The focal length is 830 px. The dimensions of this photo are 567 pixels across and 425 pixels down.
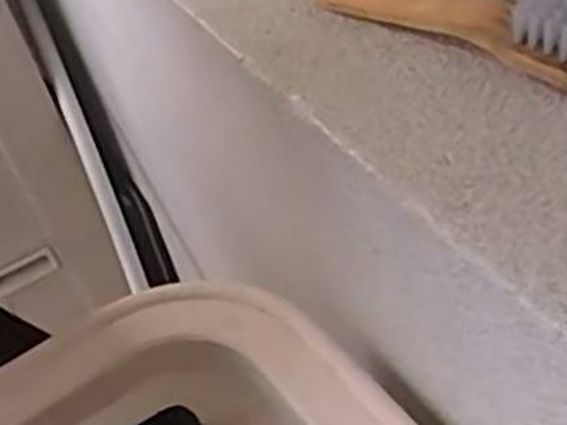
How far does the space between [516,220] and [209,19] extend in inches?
8.84

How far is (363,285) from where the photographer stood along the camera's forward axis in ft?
1.503

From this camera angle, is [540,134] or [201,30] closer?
[540,134]

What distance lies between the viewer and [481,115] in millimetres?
371

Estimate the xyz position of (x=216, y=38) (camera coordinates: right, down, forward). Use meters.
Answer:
(-0.036, -0.095, 0.463)

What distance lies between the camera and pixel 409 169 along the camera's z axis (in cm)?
35.9

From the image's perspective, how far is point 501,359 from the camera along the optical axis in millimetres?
344

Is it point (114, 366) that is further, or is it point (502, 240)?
point (114, 366)

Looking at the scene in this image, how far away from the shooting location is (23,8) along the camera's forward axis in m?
0.841

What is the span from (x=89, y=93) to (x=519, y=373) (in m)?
0.674

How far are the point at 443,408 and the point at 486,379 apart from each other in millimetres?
72

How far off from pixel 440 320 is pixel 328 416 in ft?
0.295

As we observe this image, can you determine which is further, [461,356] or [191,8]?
[191,8]

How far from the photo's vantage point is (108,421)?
0.475m

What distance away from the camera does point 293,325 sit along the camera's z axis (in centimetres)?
47.6

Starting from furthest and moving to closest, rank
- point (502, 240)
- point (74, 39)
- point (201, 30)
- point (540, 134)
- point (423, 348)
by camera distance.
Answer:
point (74, 39)
point (201, 30)
point (423, 348)
point (540, 134)
point (502, 240)

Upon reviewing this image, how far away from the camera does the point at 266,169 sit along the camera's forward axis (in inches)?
19.67

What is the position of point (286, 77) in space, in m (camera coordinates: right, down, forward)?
(0.003, -0.068, 0.422)

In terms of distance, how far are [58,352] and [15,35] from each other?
1.369 ft

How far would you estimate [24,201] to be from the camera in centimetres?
92.9

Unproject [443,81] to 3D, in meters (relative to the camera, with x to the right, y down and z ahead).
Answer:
(0.077, -0.063, 0.392)

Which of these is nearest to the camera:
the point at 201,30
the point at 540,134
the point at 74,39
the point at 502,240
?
the point at 502,240

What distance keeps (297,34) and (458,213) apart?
0.524 feet
